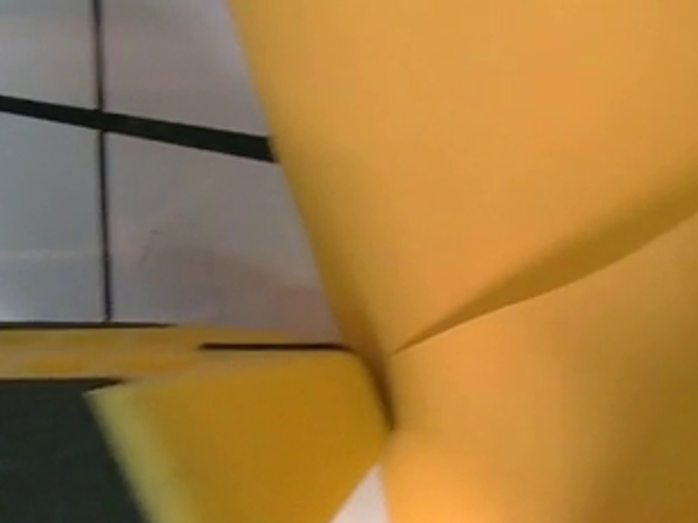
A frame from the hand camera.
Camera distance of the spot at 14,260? ~23.2cm.
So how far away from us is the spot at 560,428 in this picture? ~10.4cm.
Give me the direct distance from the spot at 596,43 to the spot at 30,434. ~7.5cm.
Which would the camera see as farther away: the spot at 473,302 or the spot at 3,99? The spot at 3,99.
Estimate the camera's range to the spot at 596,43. ~9.6cm.
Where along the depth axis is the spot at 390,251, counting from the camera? ~12.5cm.
